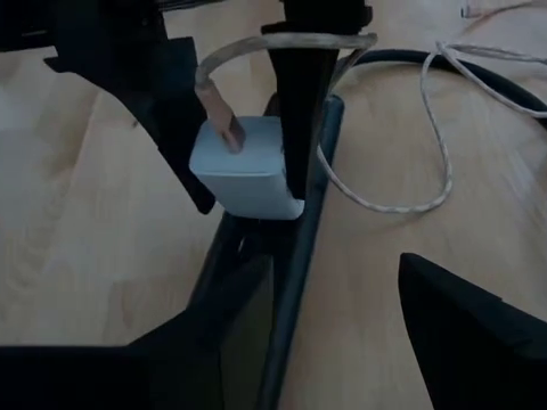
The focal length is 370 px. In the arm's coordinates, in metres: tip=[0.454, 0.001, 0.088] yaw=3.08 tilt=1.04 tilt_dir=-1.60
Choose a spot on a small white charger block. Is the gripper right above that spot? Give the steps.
Small white charger block: pixel (243, 177)
Where the gripper would land: (331, 355)
Gap right in the image: about -0.034 m
Gap up in the image: about 0.046 m
Image right, in the arm's axes = (cos(yaw), sin(yaw)) = (cos(3.08), sin(3.08)) = (-0.998, 0.062)
Image up, in the arm's axes = (-sin(yaw), cos(yaw)) = (-0.062, -0.998)
Move = gap right * image right + gap up * image up = -0.034 * (-0.998, 0.062) + 0.046 * (-0.062, -0.998) = (0.031, -0.048) m
New position = tip + move = (0.454, 0.001) + (0.031, -0.048) = (0.485, -0.047) m
Distance to move = sqrt(0.031^2 + (-0.048)^2) = 0.057 m
Lined up (within 0.02 m)? 0.057 >= 0.02, so no
